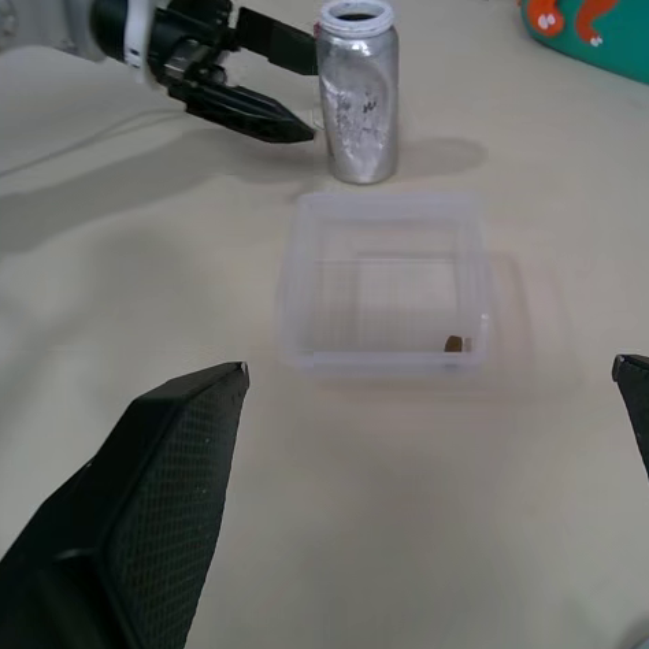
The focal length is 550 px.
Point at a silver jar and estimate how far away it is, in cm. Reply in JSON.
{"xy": [356, 47], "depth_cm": 32.2}
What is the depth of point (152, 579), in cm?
6.3
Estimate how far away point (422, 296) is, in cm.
32.4
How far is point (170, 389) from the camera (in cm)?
8.1
